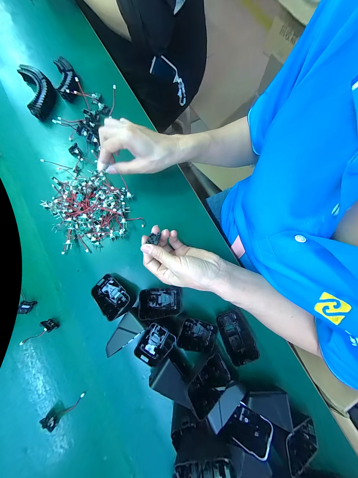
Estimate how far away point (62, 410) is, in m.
0.235
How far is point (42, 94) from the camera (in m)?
0.323
